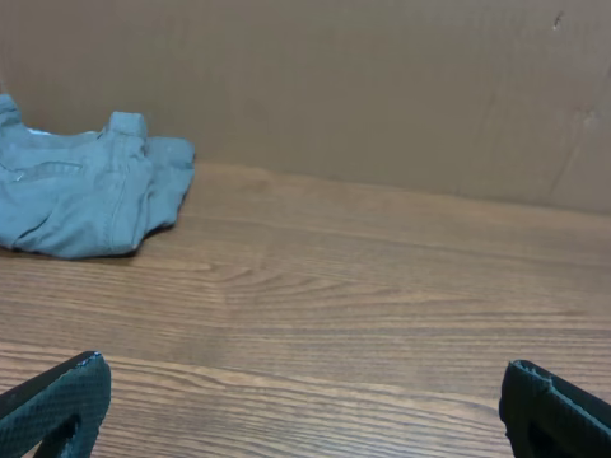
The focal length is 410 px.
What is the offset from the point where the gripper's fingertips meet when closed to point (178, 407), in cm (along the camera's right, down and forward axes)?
(-8.2, 8.2, 17.2)

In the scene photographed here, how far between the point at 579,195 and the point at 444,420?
505mm

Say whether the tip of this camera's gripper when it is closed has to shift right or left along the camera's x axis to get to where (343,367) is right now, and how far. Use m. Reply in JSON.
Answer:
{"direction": "right", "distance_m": 0.029}

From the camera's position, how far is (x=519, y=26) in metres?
0.507

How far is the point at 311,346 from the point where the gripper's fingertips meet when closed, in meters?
0.240

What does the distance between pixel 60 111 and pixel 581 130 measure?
2.425 feet

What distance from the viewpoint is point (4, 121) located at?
0.520 meters

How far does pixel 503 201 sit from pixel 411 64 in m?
0.256

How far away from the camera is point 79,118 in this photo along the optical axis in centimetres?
59.4

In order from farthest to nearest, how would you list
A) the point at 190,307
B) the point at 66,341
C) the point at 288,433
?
the point at 190,307 → the point at 66,341 → the point at 288,433

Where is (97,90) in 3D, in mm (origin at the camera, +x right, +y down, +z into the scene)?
(-289, -192, 573)

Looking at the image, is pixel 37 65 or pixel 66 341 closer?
pixel 66 341

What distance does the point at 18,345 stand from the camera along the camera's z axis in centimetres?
29.2

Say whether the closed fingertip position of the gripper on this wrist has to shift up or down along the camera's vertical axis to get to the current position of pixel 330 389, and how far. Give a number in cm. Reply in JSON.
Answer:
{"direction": "down", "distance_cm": 8.1}

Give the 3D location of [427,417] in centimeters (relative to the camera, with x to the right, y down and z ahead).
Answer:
(8.4, 13.1, 28.3)

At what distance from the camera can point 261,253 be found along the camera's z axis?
1.409 feet

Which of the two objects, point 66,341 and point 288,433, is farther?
point 66,341

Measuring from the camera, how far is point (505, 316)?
1.279 ft

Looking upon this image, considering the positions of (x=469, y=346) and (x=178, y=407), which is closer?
(x=178, y=407)

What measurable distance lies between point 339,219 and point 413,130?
0.592 ft

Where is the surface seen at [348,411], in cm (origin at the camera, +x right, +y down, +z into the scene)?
(2.9, 12.5, 28.1)

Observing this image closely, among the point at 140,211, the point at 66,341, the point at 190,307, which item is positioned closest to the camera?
the point at 66,341

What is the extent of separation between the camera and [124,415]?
0.257 m

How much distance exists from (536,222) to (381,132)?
25.5 centimetres

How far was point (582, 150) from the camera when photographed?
58.9 cm

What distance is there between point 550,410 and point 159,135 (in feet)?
2.010

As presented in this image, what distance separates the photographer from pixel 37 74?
22.18 inches
